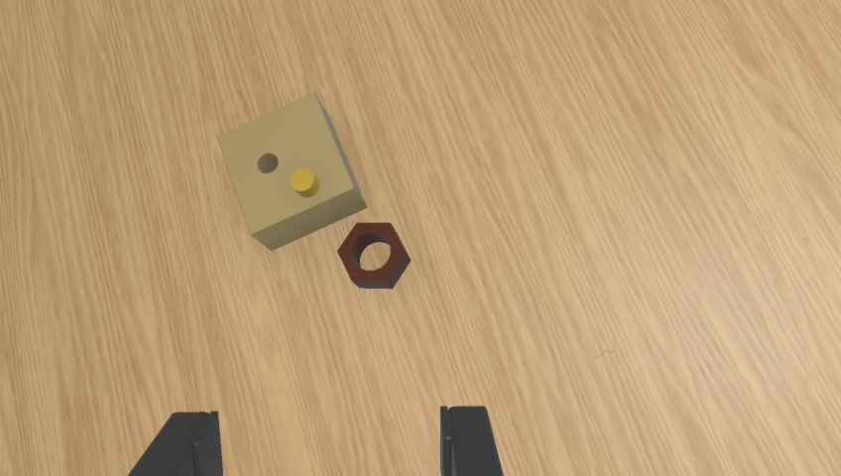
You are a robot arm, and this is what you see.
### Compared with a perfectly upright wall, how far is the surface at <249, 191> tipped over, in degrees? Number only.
90

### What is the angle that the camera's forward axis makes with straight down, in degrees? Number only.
20

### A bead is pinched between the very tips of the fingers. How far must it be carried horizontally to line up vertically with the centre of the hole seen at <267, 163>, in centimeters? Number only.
17.2

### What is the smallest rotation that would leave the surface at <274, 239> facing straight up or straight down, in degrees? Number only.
90

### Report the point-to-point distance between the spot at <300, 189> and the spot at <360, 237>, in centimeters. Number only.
4.1

